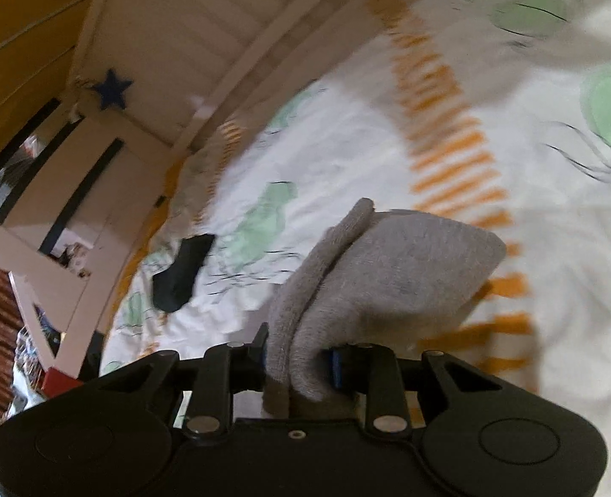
which one is more distant the surface at (x=111, y=281) or the sheet located at (x=550, y=243)
Answer:
The surface at (x=111, y=281)
Determine the distance from the surface at (x=109, y=92) to the surface at (x=111, y=281). Give it in inches.
Answer:
36.8 inches
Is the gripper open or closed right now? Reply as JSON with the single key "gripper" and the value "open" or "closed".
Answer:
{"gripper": "open"}
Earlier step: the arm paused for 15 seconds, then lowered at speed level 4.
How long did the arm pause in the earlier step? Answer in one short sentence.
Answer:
The arm paused for 15 seconds.
Length of the straight line joining the dark blue star located at (x=111, y=88) and the sheet located at (x=550, y=243) (inches)?
Answer:
67.5 inches
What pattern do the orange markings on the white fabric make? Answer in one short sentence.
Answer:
The orange markings form a band of short stripes.
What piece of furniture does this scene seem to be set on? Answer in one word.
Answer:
Bed
whether the surface at (x=41, y=200) is farther from the viewer than the surface at (x=198, y=312)
Answer:
Yes
